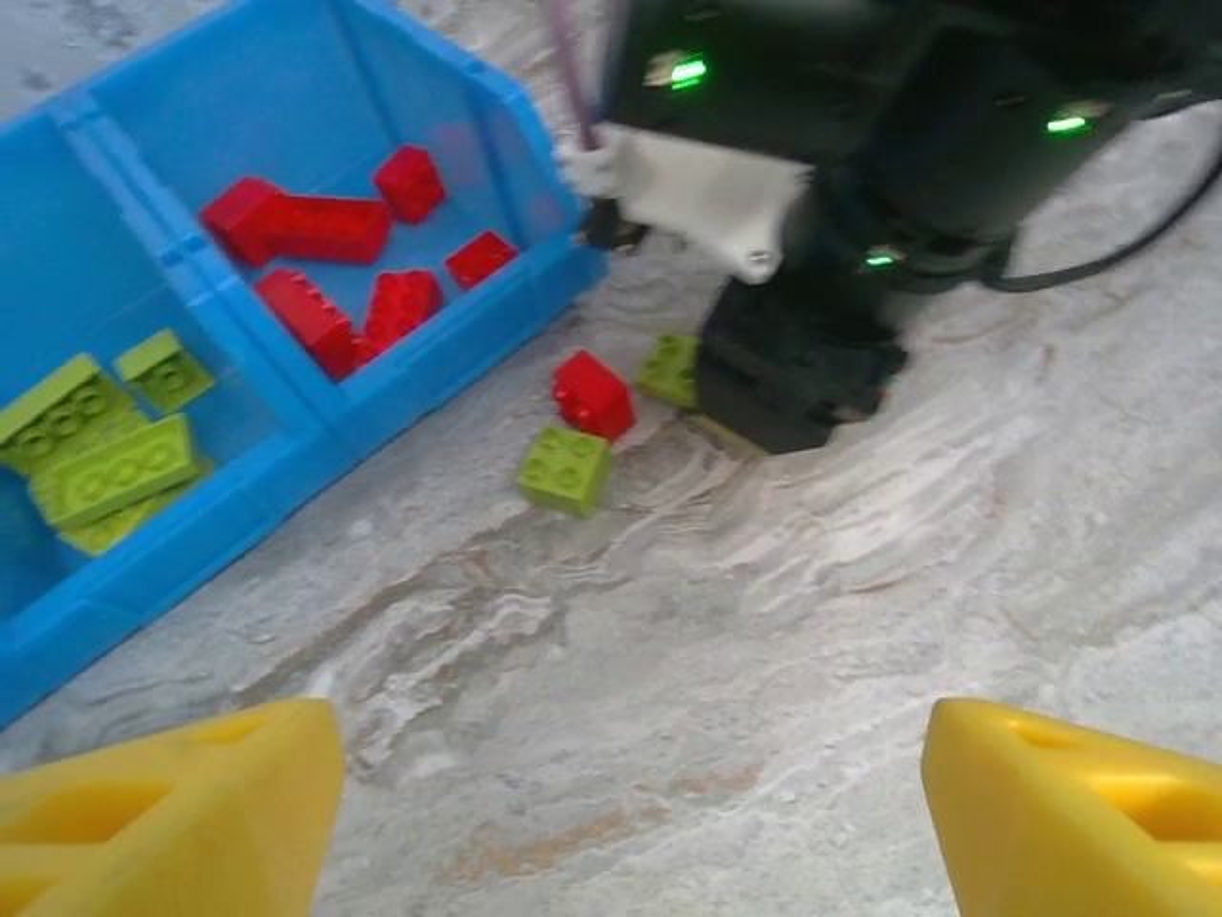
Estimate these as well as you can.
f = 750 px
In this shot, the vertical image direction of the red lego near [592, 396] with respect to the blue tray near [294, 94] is down.
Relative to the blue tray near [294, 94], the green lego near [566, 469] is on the right in the image.
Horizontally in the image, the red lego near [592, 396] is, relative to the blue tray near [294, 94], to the right.
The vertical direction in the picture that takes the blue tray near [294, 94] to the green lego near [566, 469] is down.
